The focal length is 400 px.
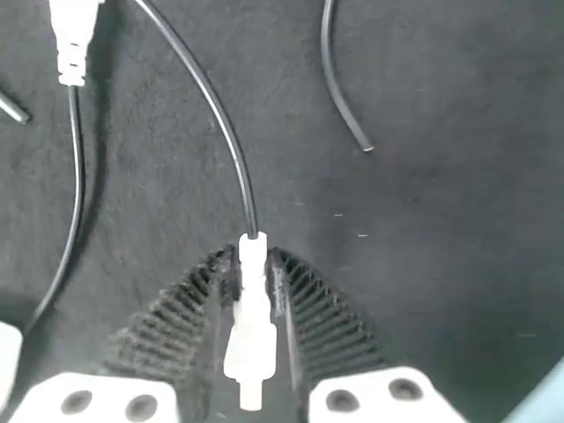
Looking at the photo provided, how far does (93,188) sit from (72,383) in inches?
4.28

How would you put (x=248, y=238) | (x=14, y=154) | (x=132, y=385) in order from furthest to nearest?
(x=14, y=154) → (x=248, y=238) → (x=132, y=385)

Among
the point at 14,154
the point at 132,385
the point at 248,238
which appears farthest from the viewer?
the point at 14,154

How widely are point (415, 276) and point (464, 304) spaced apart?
29 mm

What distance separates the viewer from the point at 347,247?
0.593ft

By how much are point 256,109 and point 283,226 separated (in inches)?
2.02

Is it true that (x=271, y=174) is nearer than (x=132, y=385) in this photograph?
No

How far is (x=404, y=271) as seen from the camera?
185 mm

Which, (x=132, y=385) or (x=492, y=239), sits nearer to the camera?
(x=132, y=385)

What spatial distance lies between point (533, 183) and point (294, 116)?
0.372 ft

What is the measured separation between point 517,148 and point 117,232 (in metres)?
0.179

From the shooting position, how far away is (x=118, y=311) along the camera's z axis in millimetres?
178

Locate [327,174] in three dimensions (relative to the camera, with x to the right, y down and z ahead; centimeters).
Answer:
(2.2, -1.3, 17.4)

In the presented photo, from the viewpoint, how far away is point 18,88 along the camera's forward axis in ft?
0.520

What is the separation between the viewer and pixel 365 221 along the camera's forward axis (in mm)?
179

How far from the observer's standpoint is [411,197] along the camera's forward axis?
7.05 inches

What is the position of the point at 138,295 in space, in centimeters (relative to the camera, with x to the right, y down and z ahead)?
(-6.1, 4.0, 17.8)

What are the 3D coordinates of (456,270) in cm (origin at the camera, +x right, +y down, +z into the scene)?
(8.3, 3.0, 18.7)

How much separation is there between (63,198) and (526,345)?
0.740 ft

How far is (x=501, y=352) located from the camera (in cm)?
19.7

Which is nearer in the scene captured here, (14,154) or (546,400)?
(14,154)

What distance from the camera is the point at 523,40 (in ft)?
0.561

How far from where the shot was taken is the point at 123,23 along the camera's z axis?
15.7cm
